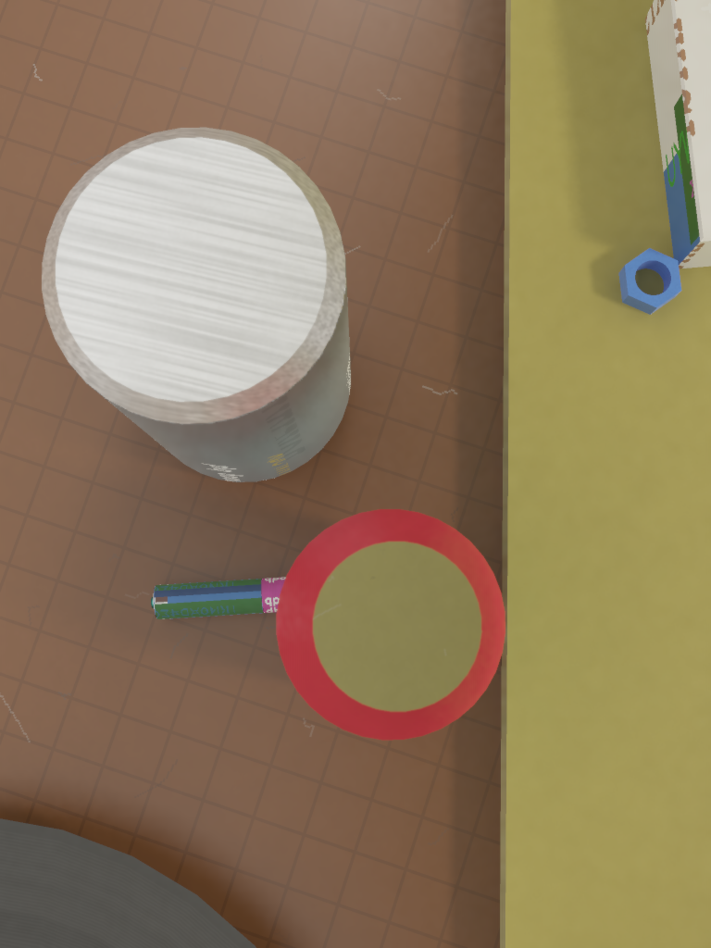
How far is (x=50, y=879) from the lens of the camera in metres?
0.337

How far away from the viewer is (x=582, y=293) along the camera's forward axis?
36.0 cm

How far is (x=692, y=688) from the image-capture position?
346 millimetres

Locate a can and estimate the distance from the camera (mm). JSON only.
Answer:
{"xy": [205, 299], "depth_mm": 250}

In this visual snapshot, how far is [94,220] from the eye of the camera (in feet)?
0.826

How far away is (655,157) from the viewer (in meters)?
0.365

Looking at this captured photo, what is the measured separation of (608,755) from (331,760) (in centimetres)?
8.3

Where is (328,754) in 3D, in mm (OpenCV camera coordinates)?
(-8, 86, 358)

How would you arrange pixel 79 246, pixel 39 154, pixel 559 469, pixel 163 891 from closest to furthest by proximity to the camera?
pixel 79 246 < pixel 163 891 < pixel 559 469 < pixel 39 154

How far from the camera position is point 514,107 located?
36.7cm

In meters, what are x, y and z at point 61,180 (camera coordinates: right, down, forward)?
(-0.095, -0.095, 0.380)

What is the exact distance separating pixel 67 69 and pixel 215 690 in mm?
206

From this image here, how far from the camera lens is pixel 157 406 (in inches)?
9.78

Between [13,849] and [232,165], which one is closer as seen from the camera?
[232,165]

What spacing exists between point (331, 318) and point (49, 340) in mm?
153

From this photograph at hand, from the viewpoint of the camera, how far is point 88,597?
364mm

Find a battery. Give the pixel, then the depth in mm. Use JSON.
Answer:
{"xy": [217, 598], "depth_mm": 353}

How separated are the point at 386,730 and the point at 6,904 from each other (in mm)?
159

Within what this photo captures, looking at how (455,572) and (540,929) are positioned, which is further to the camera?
(540,929)
